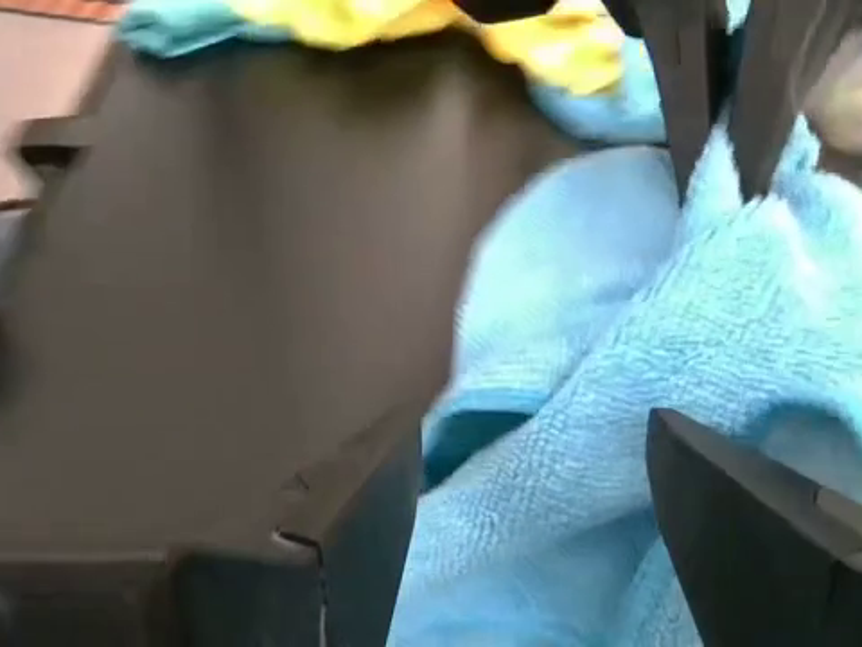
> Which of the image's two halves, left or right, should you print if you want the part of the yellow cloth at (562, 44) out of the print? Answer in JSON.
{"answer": "left"}
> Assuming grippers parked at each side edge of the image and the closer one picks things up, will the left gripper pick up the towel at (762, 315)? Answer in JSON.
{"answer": "no"}
